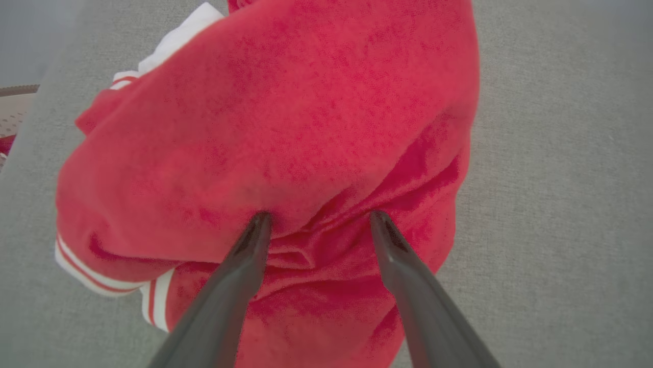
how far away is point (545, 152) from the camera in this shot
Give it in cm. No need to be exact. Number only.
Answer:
20
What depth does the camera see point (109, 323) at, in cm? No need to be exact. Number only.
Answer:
16
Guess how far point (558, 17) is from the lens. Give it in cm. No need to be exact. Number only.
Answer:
26
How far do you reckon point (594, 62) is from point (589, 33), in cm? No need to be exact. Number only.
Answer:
5
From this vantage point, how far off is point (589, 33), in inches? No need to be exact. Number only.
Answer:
10
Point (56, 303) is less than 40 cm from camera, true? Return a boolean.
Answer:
True
